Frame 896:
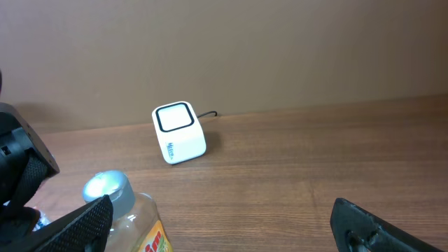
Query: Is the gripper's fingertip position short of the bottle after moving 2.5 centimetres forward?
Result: Yep
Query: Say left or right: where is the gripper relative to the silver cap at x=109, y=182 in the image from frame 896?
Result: Right
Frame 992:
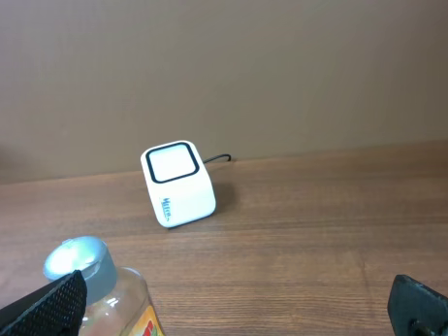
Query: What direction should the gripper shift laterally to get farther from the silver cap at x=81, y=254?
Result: Right
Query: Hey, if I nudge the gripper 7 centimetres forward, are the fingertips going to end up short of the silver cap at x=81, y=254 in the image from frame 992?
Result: Nope
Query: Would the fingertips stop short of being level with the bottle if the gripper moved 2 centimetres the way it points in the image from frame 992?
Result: Yep
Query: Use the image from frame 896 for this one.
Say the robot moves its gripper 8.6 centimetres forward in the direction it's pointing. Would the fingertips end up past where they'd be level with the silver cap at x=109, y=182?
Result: Yep
